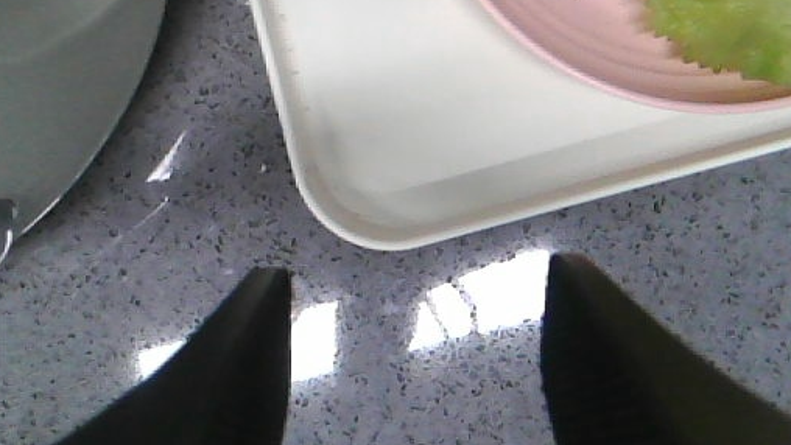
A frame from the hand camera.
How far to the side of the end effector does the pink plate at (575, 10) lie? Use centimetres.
5.9 cm right.
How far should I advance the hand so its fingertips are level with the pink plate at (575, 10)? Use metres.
0.165 m.
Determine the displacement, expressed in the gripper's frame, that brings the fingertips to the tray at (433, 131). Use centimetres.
0.9 cm right / 3.0 cm down / 14.6 cm forward.
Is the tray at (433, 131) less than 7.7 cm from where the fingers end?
No.
